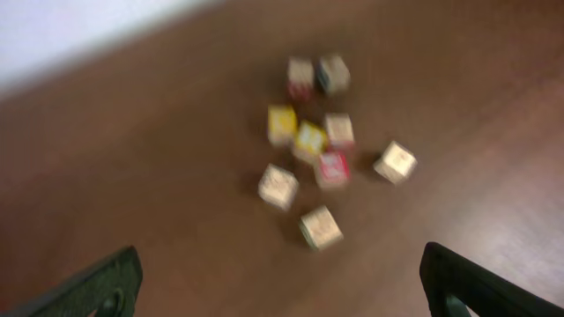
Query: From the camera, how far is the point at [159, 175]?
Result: 0.333 metres
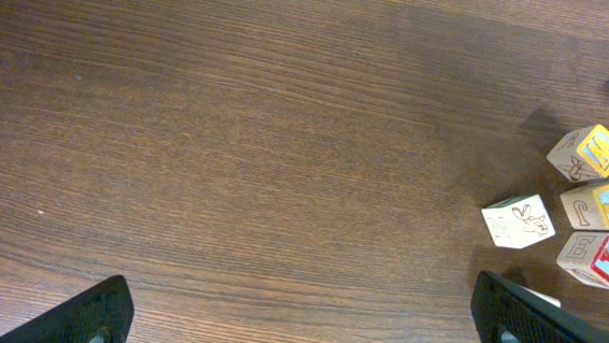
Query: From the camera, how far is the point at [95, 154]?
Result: 0.269 metres
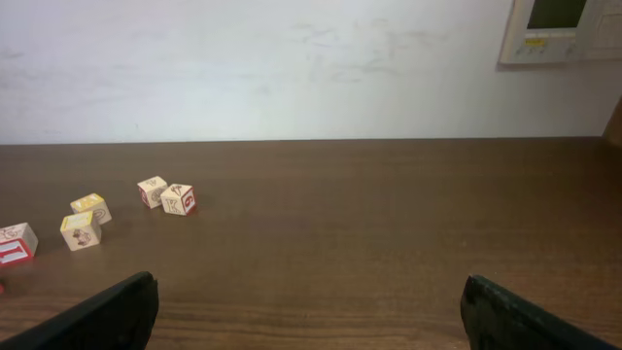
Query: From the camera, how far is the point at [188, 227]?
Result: 0.394 metres
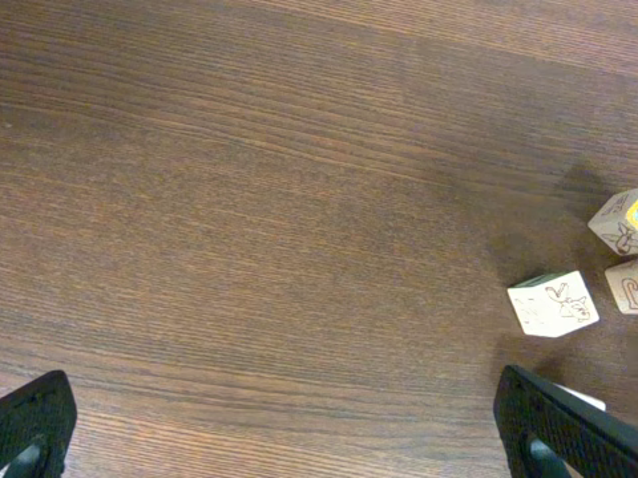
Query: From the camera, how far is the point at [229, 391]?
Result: 0.253 metres
